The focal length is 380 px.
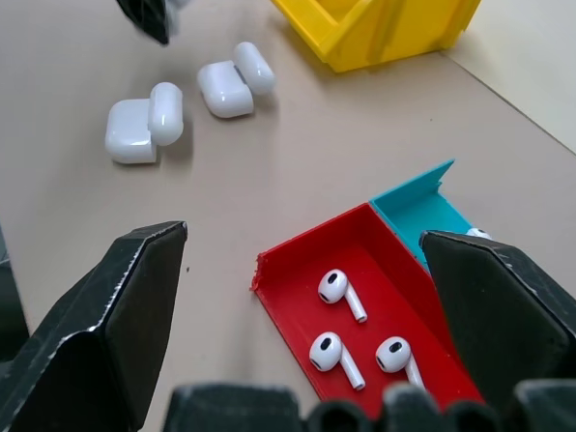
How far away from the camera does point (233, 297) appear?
19.8 centimetres

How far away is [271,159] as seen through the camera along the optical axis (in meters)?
0.256

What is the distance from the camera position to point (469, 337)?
81 mm

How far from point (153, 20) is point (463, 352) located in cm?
27.7

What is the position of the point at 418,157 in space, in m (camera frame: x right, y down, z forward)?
(0.092, -0.042, 0.271)

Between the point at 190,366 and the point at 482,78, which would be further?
the point at 482,78

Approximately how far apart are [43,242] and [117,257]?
0.558 feet

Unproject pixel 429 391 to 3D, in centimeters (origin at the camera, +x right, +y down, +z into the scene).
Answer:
(6.5, 8.1, 17.6)

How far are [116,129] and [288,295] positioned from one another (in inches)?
5.80

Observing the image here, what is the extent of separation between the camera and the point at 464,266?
0.082 meters

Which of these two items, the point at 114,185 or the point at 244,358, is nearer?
the point at 244,358

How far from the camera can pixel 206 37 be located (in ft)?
1.090

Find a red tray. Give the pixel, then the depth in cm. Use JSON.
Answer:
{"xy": [293, 263], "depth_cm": 20.1}

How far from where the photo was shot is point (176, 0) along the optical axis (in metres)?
0.264

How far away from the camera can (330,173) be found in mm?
254

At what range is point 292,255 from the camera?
0.195 metres

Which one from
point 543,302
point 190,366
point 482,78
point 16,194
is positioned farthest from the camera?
point 482,78

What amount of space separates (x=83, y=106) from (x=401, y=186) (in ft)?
0.734
